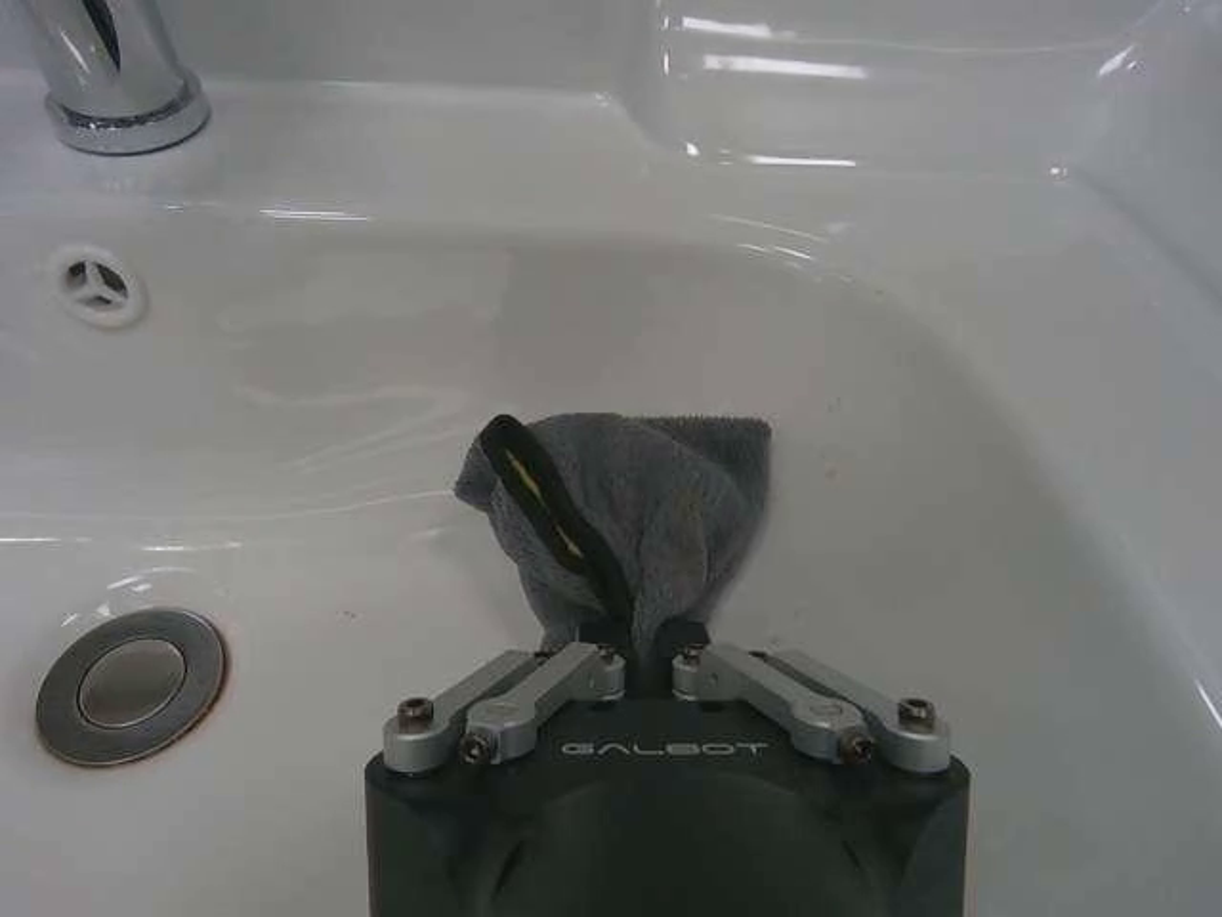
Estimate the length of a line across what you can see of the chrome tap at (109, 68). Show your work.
True size ≈ 4.1 cm
Endpoints: (50, 85), (173, 50)
Size in the image = √((173 − 50)² + (85 − 50)²) = 128 px
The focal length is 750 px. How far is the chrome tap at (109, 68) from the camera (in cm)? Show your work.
Depth = focal length × true size ÷ size in the image = 750 × 4.1 ÷ 128 = 24.0 cm
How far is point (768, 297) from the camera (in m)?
0.244
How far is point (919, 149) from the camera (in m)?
0.275
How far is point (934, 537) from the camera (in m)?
0.191
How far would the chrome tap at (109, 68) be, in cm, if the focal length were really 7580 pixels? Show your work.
Depth = focal length × true size ÷ size in the image = 7580 × 4.1 ÷ 128 = 242.8 cm
